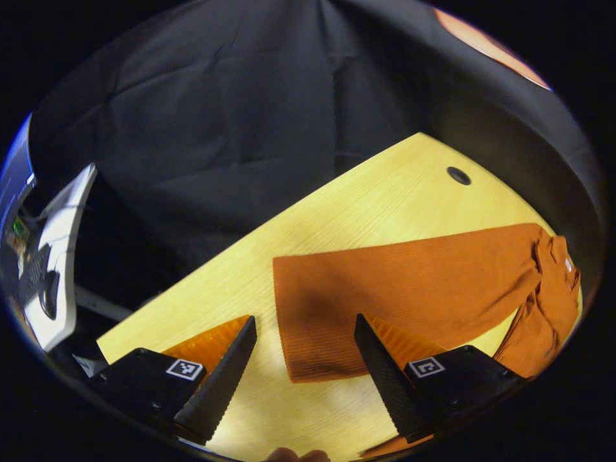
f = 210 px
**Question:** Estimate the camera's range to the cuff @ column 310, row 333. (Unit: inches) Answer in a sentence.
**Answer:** Along the camera's viewing axis, the cuff @ column 310, row 333 is 5.6 inches out.

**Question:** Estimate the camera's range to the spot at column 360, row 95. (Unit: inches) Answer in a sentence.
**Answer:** Along the camera's viewing axis, the spot at column 360, row 95 is 16.1 inches out.

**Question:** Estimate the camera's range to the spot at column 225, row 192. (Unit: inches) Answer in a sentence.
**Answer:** Along the camera's viewing axis, the spot at column 225, row 192 is 22.9 inches out.

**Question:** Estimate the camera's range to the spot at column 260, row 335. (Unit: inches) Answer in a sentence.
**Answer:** Along the camera's viewing axis, the spot at column 260, row 335 is 5.5 inches out.

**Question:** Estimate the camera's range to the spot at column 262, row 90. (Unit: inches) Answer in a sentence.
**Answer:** Along the camera's viewing axis, the spot at column 262, row 90 is 14.6 inches out.

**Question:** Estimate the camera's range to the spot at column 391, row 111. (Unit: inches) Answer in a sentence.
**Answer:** Along the camera's viewing axis, the spot at column 391, row 111 is 16.5 inches out.

